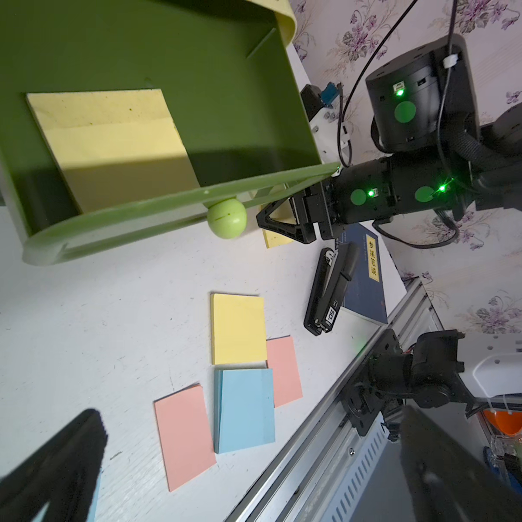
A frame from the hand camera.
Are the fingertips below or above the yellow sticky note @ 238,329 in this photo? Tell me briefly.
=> In the photo, the fingertips are below the yellow sticky note @ 238,329.
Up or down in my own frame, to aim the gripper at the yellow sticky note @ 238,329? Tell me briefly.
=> You'd move down.
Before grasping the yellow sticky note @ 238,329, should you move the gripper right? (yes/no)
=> no
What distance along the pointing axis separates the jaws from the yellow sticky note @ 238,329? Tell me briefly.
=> 23cm forward.
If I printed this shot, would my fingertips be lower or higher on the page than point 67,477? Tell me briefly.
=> The fingertips are higher in the shot.
